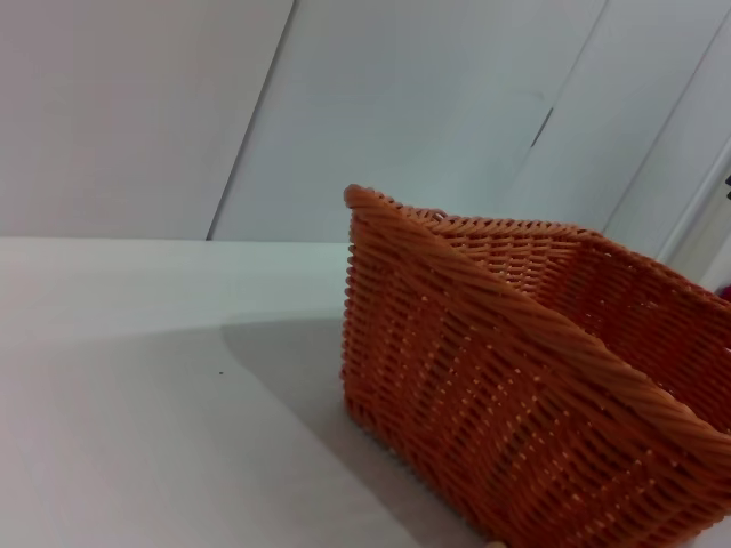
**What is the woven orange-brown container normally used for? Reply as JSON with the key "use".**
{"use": "storing or carrying items"}

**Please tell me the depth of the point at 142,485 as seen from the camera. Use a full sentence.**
The point at 142,485 is at a depth of 26.5 cm.

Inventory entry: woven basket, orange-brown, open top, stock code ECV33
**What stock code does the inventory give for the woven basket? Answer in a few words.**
ECV33

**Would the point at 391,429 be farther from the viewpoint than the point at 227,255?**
No

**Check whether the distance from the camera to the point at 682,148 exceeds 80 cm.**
Yes

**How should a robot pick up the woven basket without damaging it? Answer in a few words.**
Grip the rim gently and lift

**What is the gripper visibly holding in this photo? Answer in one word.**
Nothing

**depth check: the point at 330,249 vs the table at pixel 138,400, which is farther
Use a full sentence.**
In terms of distance to the camera, between the point at 330,249 and the table at pixel 138,400 the larger belongs to the point at 330,249.

